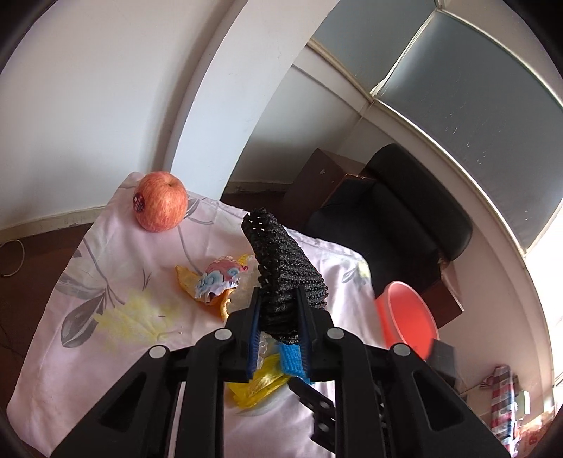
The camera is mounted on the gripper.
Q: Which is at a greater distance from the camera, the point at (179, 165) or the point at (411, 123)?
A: The point at (411, 123)
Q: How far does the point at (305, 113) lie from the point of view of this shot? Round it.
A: Roughly 110cm
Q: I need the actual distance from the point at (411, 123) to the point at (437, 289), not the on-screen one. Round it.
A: Roughly 112cm
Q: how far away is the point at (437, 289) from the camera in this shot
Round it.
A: Roughly 62cm
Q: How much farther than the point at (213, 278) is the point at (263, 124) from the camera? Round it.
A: Roughly 81cm
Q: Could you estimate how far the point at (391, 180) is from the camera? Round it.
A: Roughly 113cm
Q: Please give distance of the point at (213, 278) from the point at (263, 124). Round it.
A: Roughly 103cm
